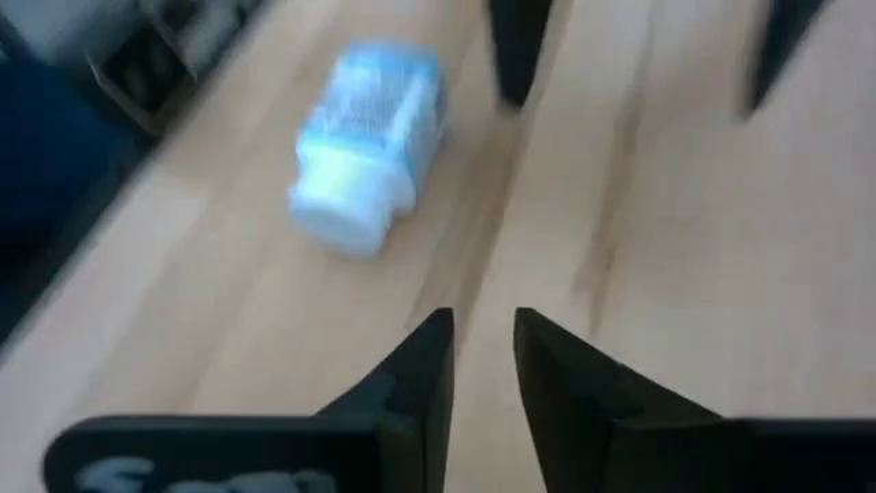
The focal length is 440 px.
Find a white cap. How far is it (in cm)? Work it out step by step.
Location: (342, 207)
Edge pixels: (297, 181), (391, 222)
Apparent size = √((391 - 297)² + (222 - 181)²) = 103 px
Actual size ≈ 3.9 cm
Depth = focal length · actual size / apparent size = 440 · 3.9 / 103 = 16.7 cm
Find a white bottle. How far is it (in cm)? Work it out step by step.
Location: (370, 137)
Edge pixels: (308, 122), (426, 169)
Apparent size = √((426 - 308)² + (169 - 122)²) = 127 px
Actual size ≈ 5.2 cm
Depth = focal length · actual size / apparent size = 440 · 5.2 / 127 = 18.0 cm
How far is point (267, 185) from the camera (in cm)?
21.0
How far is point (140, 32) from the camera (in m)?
0.20
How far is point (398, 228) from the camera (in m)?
0.19
